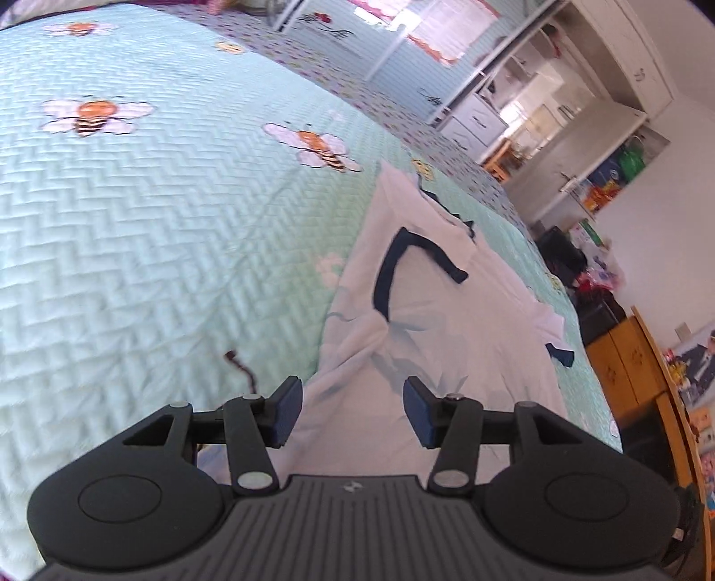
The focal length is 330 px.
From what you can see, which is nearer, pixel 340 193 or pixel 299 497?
pixel 299 497

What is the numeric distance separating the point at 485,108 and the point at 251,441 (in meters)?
2.64

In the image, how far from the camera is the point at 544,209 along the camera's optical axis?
241.0 cm

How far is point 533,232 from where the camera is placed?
238.9 cm

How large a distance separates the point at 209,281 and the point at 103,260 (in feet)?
0.27

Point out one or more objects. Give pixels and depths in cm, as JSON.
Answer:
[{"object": "bedspread", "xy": [157, 233], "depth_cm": 22.2}, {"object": "glazed cabinet", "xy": [512, 83], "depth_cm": 221.6}]

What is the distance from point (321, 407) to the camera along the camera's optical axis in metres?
0.22

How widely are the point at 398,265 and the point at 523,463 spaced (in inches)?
13.79

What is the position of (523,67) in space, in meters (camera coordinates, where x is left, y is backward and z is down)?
(-1.422, -1.948, -1.948)

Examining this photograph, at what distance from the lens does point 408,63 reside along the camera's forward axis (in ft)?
6.15

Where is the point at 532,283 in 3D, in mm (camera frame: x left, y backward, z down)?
(-478, -789, -53)

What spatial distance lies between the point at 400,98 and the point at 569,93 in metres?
2.12

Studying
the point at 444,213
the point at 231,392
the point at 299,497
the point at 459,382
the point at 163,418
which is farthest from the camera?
the point at 444,213

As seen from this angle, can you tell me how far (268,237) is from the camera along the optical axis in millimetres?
297

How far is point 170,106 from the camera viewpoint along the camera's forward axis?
0.33 metres

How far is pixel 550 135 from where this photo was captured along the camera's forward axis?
2.87 metres

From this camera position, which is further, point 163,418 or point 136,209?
point 136,209

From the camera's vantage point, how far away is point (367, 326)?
0.29m
